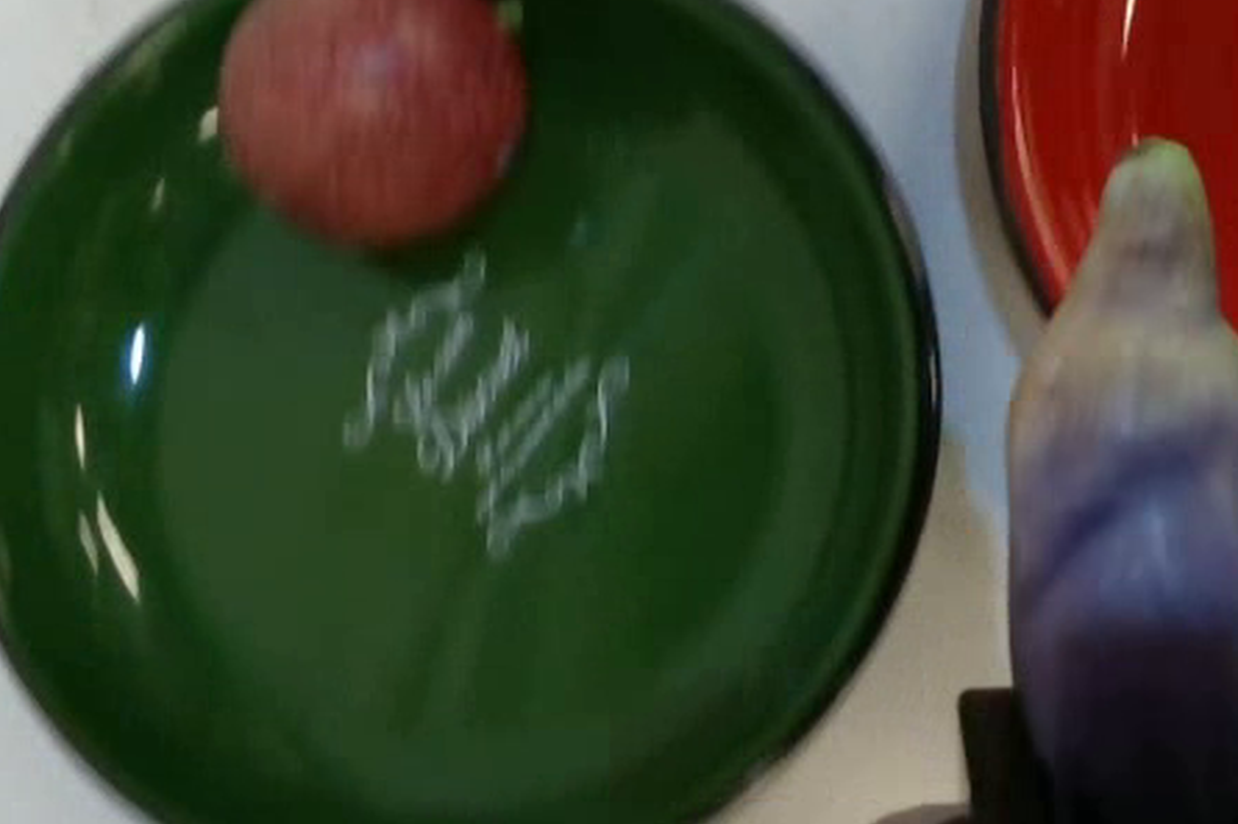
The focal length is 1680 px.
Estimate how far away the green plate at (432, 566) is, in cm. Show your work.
Physical size: about 21.6 cm
Opposite edges: (90, 761), (794, 56)
Size in pixels = sqrt((794 - 90)^2 + (761 - 56)^2) = 996 px
Distance from the camera = focal length * physical size / size in pixels = 1680 * 21.6 / 996 = 36.4 cm
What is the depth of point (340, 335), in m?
0.392
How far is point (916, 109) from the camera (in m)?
0.388
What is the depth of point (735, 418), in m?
0.378
